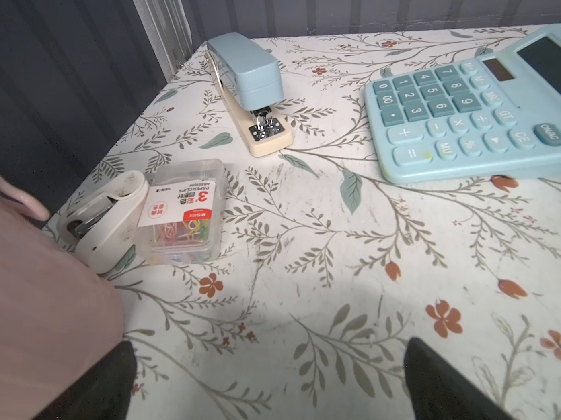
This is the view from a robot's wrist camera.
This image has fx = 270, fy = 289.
Prompt: How far should you strafe to line up with the pale blue calculator? No need to be exact. Say it as you would aloud.
Response: right: seventeen centimetres

Prompt: On the wrist camera, does the arm need to shift up or down to be pointed dead at the pale blue calculator?
Response: up

Prompt: What advance is still needed to bring the fingertips level with the pale blue calculator? No need to be exact. Say it as you would aloud.
Response: thirteen centimetres

